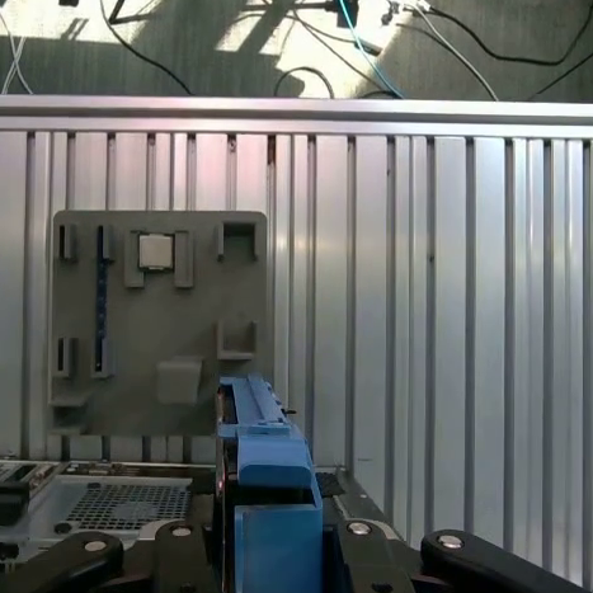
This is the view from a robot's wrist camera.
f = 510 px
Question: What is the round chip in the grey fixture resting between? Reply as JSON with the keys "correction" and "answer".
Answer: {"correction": "The chip is square, not round.", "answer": "two raised grey holders"}

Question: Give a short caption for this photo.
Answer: Blue gripper near a grey parts fixture

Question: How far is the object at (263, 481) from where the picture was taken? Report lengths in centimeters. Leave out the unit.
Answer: 12.7

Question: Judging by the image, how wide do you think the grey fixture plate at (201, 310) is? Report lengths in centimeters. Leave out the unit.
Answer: 21.5

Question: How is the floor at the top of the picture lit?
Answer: Bright sunlit patches with dark shadows

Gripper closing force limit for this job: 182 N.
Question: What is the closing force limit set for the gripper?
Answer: 182 N

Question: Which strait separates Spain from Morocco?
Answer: The Strait of Gibraltar separates Spain from Morocco.

